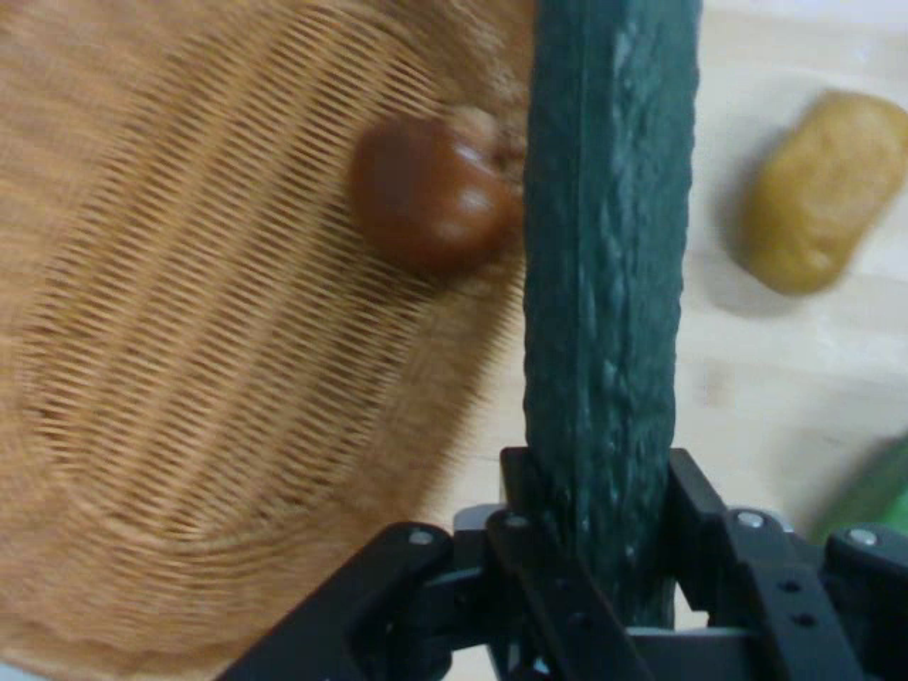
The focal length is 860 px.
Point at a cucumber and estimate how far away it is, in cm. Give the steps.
Pixel: (606, 284)
Edges: (526, 305), (679, 313)
Span in the image = √((679 - 526)² + (313 - 305)²) = 153 px
Actual span ≈ 2.7 cm
Distance = focal length × actual span / span in the image = 860 × 2.7 / 153 = 15.2 cm
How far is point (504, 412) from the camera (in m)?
0.393
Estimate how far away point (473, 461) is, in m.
0.391
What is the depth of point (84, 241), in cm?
40.4
